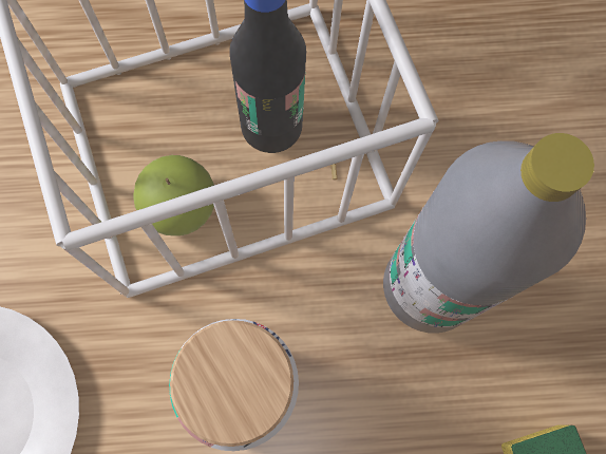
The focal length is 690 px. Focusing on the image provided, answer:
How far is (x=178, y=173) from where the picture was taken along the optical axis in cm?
58.7

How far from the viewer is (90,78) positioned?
26.33 inches

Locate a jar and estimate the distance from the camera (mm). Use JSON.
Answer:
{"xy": [233, 384], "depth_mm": 456}

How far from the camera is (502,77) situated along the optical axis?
69.1cm

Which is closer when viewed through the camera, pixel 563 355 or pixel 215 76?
pixel 563 355

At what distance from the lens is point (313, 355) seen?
0.61m

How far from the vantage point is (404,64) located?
1.574 ft

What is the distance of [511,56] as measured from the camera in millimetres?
697

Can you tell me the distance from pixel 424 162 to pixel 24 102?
0.36m

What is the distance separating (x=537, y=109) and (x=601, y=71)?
0.259 feet

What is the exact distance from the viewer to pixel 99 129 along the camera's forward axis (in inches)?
26.21

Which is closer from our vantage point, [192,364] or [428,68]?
[192,364]

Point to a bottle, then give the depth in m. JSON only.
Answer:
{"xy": [490, 231], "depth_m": 0.376}

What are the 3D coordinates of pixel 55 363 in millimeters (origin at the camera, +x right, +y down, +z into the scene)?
(-214, 118, 592)

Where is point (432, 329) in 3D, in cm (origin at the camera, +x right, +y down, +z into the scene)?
(11.2, 8.9, 60.0)

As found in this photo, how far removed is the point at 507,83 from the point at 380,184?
171 mm

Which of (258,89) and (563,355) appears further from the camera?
(563,355)

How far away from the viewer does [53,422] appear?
581 millimetres

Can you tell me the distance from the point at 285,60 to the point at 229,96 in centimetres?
17.3
